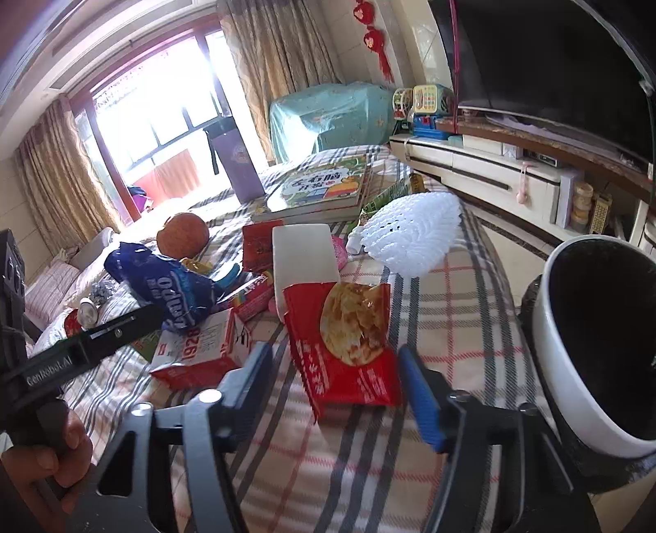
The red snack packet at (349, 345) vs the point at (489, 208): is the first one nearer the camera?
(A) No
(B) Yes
B
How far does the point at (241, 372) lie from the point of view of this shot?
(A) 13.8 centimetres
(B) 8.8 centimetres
B
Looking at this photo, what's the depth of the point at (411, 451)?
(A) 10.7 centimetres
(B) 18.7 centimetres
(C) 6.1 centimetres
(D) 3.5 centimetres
A
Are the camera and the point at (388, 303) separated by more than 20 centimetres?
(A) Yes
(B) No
B
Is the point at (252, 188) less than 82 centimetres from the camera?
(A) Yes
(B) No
A
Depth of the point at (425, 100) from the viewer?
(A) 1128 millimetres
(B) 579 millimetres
A
